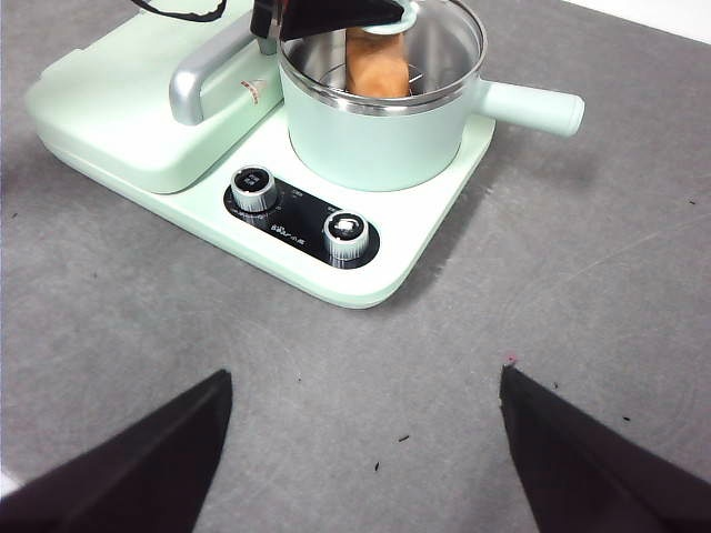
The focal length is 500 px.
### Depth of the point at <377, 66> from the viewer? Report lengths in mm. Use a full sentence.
Looking through the camera, the point at <377, 66> is about 377 millimetres away.

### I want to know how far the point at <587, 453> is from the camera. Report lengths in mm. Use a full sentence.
From the lens, the point at <587, 453> is about 82 millimetres away.

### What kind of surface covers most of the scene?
A dark grey, speckled flat surface

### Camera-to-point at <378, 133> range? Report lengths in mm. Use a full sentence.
The estimated depth of the point at <378, 133> from the camera is 358 millimetres.

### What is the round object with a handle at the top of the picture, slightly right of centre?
A pale green cooking pot

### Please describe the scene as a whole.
A pale green electric cooking appliance with two silver control knobs stands on a dark grey surface marked with small specks. A metal-lined pot with a side handle rests on it, holding an orange-brown item, and a section with a silver handle lies to the left. Two dark, blurred shapes, probably the gripper's fingers, intrude at the bottom of the view.

